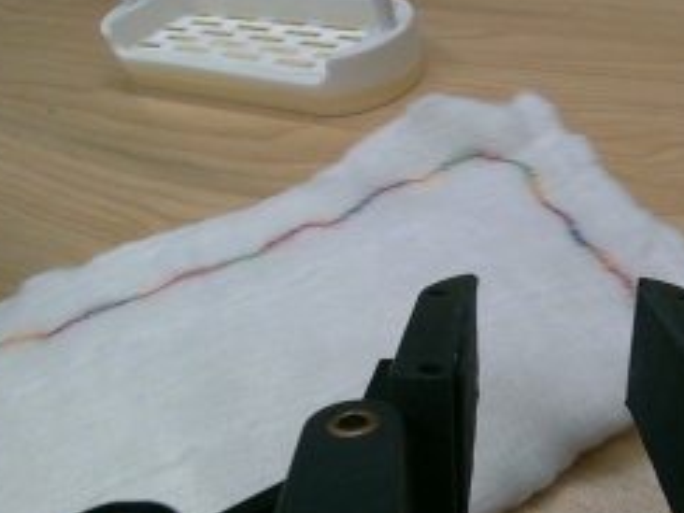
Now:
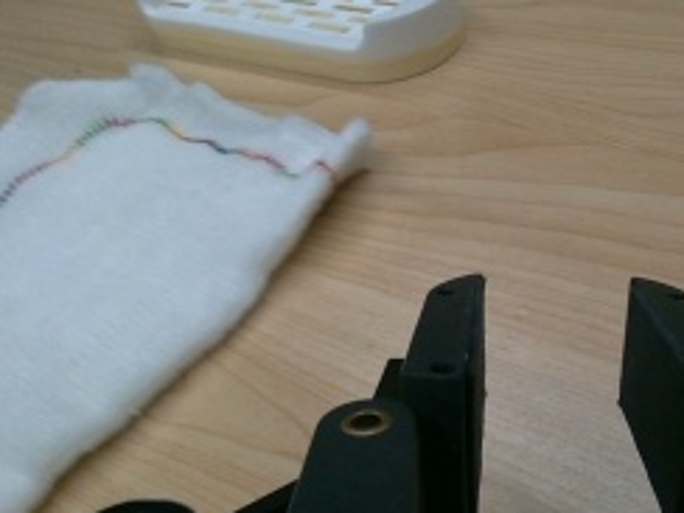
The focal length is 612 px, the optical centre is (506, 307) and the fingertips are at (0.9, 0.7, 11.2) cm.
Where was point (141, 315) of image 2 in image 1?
[117, 346]
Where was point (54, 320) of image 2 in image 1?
[39, 357]
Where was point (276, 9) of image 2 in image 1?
[244, 47]
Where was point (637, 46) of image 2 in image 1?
[590, 72]
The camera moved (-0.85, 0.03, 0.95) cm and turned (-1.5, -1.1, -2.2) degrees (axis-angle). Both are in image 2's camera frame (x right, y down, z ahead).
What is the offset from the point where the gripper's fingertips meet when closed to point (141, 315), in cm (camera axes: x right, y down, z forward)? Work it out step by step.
Same point in image 1: (117, 346)
Lens distortion: small
With the camera's turn undone = (117, 346) rotated by (1.5, 1.1, 2.2) degrees = (133, 315)
Parallax in x = 133 − 141 = -8 px, too small to triangulate
Depth ≈ 16.6 cm
Right of the camera = (x − centre x) × depth / focal length = (141 − 506) × 16.6 / 612 = -9.9 cm
Down from the camera = (y − centre y) × depth / focal length = (315 − 307) × 16.6 / 612 = 0.2 cm
From the fingertips = (right, down, depth) − fingertips = (-9.9, 0.2, 16.6) − (0.9, 0.7, 11.2) = (-10.8, -0.5, 5.4) cm
Is that point where the fingertips would close? no
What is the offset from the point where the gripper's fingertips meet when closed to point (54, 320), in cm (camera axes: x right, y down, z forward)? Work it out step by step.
Same point in image 1: (39, 357)
Lens distortion: small
With the camera's turn undone = (39, 357) rotated by (1.5, 1.1, 2.2) degrees = (57, 323)
Parallax in x = 57 − 54 = 3 px, too small to triangulate
Depth ≈ 16.7 cm
Right of the camera ≈ -12.5 cm
Down from the camera ≈ 0.4 cm
From the fingertips = (right, down, depth) − fingertips = (-12.5, 0.4, 16.7) − (0.9, 0.7, 11.2) = (-13.4, -0.3, 5.5) cm
Is that point where the fingertips would close? no
